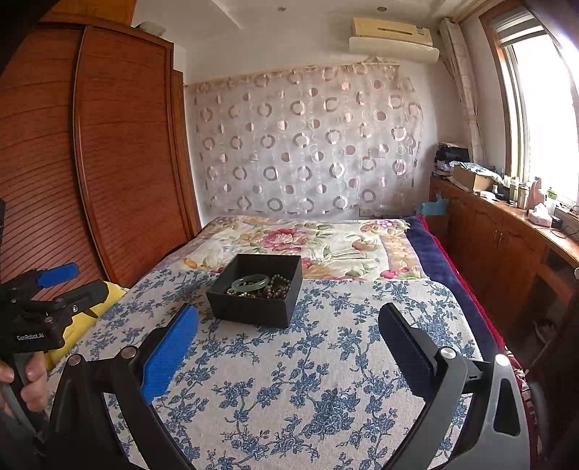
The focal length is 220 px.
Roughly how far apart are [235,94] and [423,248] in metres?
2.10

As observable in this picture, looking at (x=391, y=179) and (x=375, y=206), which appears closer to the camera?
(x=391, y=179)

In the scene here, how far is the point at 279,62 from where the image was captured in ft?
5.34

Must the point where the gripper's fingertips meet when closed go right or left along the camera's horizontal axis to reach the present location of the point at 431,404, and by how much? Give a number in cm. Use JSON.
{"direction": "right", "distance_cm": 3.9}

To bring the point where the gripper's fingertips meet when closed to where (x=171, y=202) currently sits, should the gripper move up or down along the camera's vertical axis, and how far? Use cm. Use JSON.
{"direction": "up", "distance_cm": 29.4}

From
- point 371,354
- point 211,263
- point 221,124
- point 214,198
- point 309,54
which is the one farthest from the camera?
point 214,198

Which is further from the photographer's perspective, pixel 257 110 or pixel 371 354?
pixel 257 110

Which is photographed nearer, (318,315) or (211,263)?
(318,315)

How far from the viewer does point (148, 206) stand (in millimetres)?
1040

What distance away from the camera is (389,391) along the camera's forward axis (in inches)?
7.77

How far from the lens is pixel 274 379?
9.31 inches

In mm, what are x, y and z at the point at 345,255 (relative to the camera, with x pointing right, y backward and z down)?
(277, -1068, 58)

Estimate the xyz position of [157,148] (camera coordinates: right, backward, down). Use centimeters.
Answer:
(-76.7, -105.6, -56.2)

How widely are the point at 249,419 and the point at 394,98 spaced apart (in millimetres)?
2308

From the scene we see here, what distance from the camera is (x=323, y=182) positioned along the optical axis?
6.785ft

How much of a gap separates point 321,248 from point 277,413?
39.44 inches

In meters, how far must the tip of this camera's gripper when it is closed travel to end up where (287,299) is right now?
0.18

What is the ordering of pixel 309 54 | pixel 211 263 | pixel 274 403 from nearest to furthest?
pixel 274 403 → pixel 211 263 → pixel 309 54

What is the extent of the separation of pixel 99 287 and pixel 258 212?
2.21m

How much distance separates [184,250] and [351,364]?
1.10m

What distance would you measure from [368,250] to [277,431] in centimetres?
102.0

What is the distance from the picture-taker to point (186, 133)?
2030 mm

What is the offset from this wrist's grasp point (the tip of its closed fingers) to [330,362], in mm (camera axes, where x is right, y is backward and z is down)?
(52, -122, 115)

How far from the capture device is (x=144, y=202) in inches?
39.66

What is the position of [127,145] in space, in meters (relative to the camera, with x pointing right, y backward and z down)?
(-0.811, -0.825, -0.494)

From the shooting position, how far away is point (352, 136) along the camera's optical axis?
1823 millimetres

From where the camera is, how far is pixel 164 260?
100.0 centimetres
